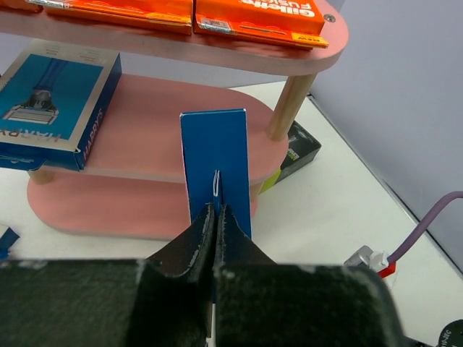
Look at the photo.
1. Tell me the sideways offset of the blue-and-white pack seen at (54, 101) relative to the end effector. Report lengths in mm. Answer in JSON. Use signs: + is right.
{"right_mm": -199}
2. Determine how far the end effector tips are from the blue pack seen at (215, 163). Report lengths in mm. Answer in JSON.
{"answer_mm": 27}
3. Along the gripper's pointing direction, how far is the fingertip plane from the blue-and-white pack seen at (54, 101)? Report lengths in mm. Answer in JSON.
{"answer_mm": 186}
